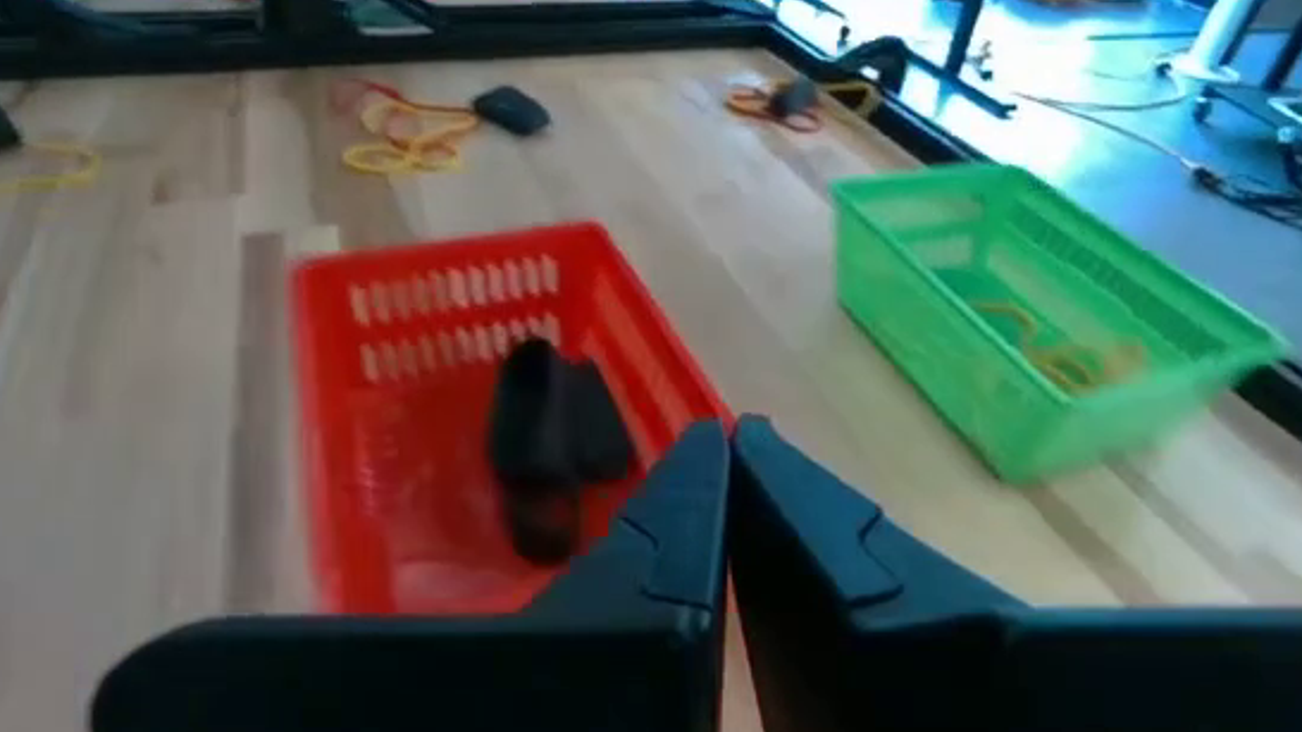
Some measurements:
In this image, is the green basket at (x=1057, y=339) narrower than 90 mm?
No
Measure how far the red basket at (x=416, y=313) and the green basket at (x=1057, y=339) are from each other.
approx 281 mm
How far is the green basket at (x=1057, y=339) from where the picture was taken?
That's 354 mm.
Need depth of the red basket at (x=416, y=313) from the camera.
286 mm.
